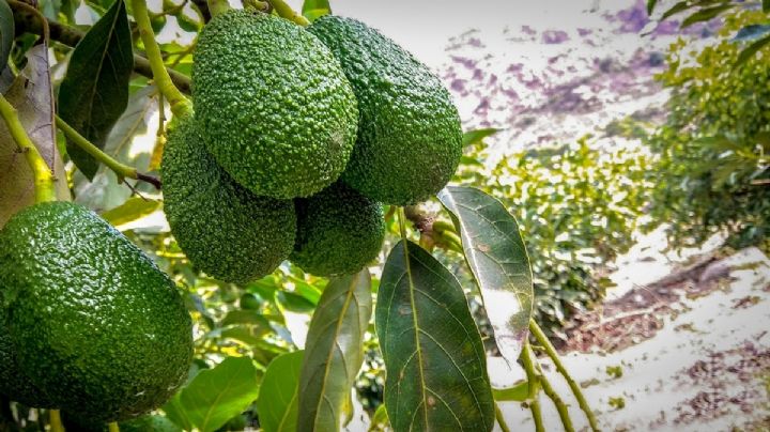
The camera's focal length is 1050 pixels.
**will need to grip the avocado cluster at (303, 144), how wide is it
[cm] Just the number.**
15.0

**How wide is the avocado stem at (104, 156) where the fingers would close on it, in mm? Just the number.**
6

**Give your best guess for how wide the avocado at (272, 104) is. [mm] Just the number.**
73

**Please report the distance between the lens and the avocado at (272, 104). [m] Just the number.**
0.492

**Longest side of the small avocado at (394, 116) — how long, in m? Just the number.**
0.098

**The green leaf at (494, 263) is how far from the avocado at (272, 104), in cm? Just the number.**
15.4

